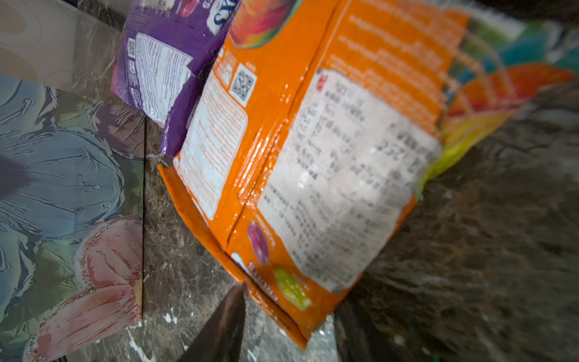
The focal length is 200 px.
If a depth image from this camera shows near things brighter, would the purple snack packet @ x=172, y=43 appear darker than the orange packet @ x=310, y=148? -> yes
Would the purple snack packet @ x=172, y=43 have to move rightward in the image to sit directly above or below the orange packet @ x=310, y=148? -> yes
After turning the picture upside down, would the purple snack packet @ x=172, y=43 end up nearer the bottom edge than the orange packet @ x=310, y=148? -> yes
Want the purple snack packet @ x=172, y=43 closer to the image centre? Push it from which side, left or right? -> left
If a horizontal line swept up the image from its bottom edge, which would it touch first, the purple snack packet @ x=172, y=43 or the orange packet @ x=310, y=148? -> the orange packet
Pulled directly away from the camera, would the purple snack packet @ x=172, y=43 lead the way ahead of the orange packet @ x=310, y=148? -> yes
